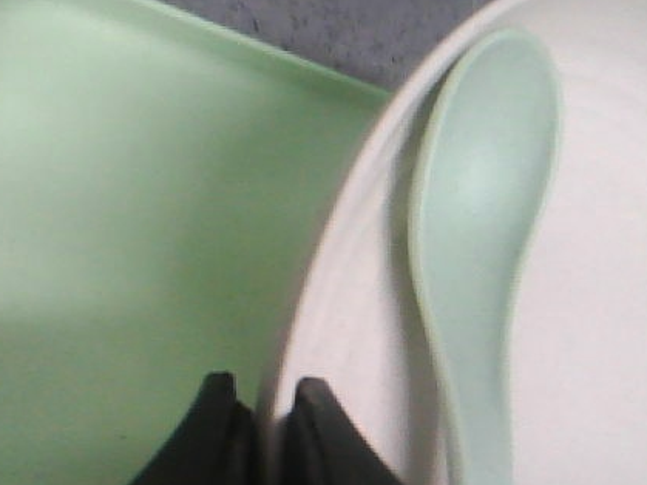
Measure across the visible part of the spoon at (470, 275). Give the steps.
Real size ≈ 9.8 cm
Edge pixels: (449, 466), (499, 31)
Size in the image = sqrt((499 - 449)^2 + (466 - 31)^2) = 438 px
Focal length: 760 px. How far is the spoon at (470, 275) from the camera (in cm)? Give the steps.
Depth = focal length * real size / size in the image = 760 * 9.8 / 438 = 17.0 cm
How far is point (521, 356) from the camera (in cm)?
19.0
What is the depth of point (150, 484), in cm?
8.6
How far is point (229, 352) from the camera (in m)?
0.230
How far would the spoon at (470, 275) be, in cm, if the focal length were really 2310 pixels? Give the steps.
Depth = focal length * real size / size in the image = 2310 * 9.8 / 438 = 51.7 cm
